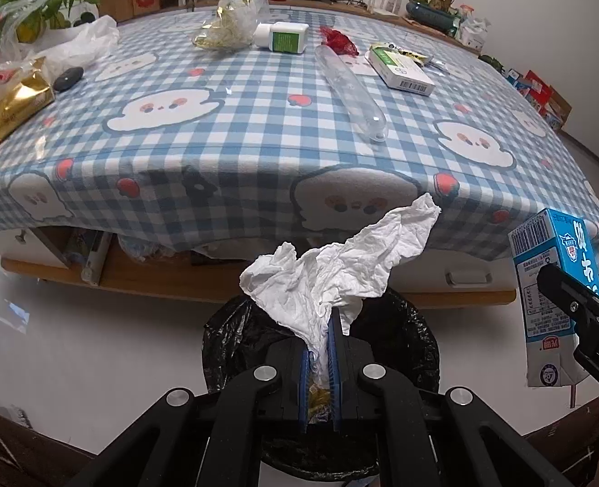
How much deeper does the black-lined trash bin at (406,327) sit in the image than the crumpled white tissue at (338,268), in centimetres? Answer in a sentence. The distance from the camera to the black-lined trash bin at (406,327) exceeds that to the crumpled white tissue at (338,268) by 24.7 cm.
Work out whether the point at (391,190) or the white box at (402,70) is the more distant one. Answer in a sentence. Depth comparison of the point at (391,190) and the white box at (402,70): the farther is the white box at (402,70).
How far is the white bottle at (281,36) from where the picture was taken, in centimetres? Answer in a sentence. The range from the camera to the white bottle at (281,36) is 29.5 cm.
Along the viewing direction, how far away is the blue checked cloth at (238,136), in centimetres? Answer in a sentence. The range from the camera to the blue checked cloth at (238,136) is 20.8 cm.
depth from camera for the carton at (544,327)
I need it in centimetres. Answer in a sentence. The carton at (544,327) lies at roughly 11.5 cm from the camera.
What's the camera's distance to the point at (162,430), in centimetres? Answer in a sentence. The distance between the lens and the point at (162,430) is 5.0 cm.
